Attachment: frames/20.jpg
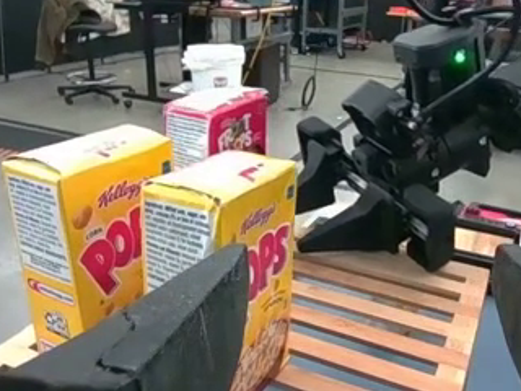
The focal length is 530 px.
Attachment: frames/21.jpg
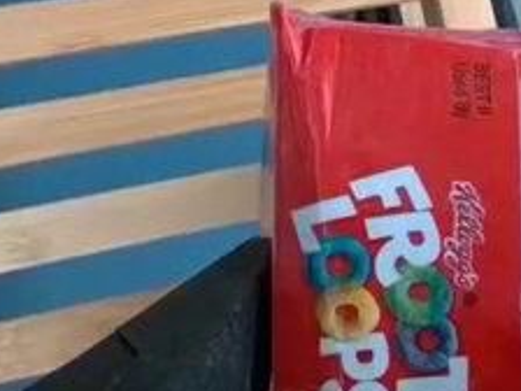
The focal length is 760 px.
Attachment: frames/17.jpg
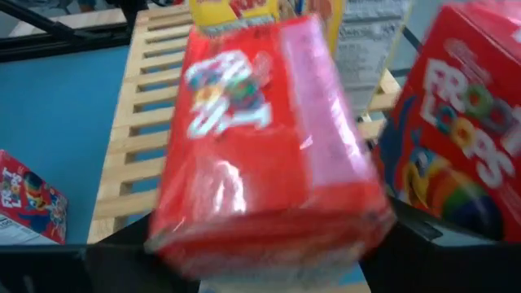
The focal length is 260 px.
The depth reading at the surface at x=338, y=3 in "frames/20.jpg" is 5.77 meters.
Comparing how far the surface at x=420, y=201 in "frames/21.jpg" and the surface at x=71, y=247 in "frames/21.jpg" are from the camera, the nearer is the surface at x=420, y=201 in "frames/21.jpg".
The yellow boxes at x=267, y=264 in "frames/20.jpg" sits 0.26 meters from the camera.
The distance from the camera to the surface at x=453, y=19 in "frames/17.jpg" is 0.08 meters.
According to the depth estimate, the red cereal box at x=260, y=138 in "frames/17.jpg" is 0.07 meters from the camera.
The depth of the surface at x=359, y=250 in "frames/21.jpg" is 0.09 meters.
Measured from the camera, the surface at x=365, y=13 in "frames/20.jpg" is 5.89 meters away.
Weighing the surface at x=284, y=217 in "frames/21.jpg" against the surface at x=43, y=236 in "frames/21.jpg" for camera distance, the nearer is the surface at x=284, y=217 in "frames/21.jpg".
